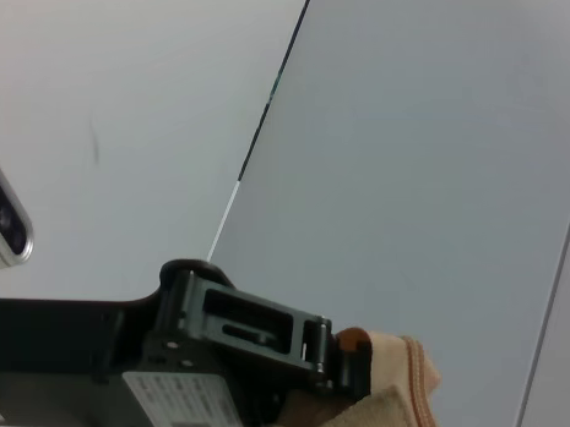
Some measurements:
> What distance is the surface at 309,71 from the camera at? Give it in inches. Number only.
32.5
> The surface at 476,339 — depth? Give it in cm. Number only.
57.0
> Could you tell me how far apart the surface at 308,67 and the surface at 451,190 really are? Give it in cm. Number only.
26.5
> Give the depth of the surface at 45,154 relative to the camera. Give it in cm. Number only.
70.9
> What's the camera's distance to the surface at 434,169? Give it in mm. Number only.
660
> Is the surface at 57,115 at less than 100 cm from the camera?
yes
